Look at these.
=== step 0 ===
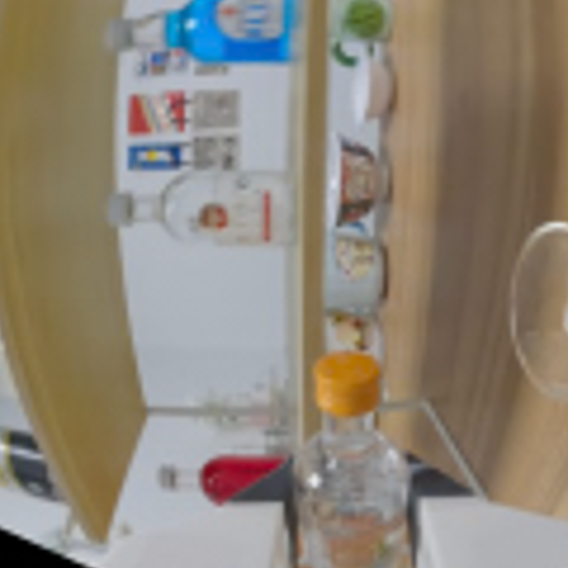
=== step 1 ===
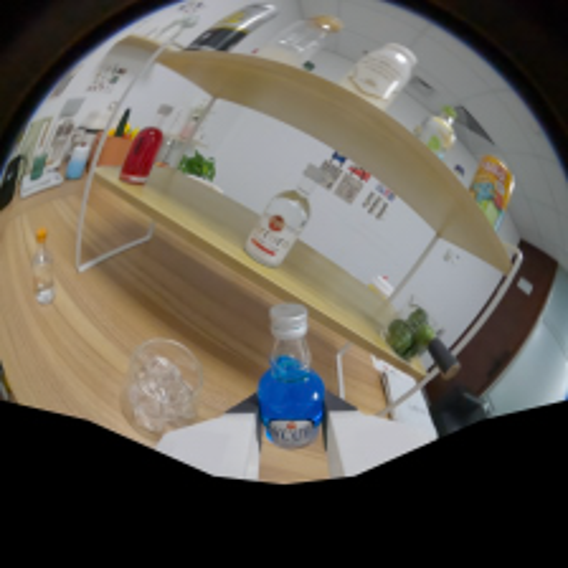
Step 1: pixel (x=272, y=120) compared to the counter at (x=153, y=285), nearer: counter at (x=153, y=285)
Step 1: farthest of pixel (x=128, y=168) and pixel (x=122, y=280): pixel (x=122, y=280)
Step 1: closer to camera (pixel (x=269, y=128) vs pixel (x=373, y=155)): pixel (x=373, y=155)
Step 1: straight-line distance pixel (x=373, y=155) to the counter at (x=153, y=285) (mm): 366
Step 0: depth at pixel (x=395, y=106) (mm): 540
